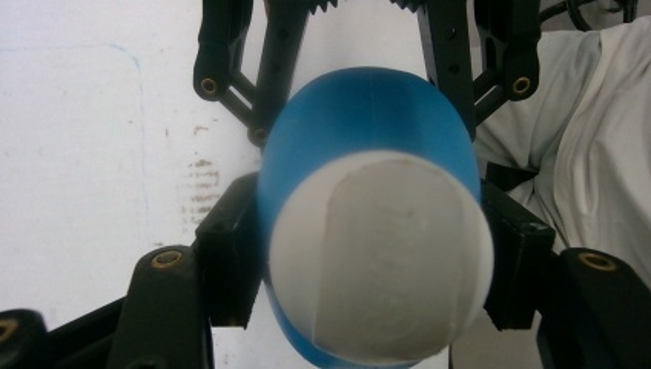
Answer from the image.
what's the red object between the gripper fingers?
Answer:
The object between the fingers is blue with a white end, not red.
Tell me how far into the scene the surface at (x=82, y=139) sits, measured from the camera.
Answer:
approx. 33.3 cm
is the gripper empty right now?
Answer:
No, there's a rounded object between its fingers.
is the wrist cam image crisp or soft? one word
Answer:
Soft
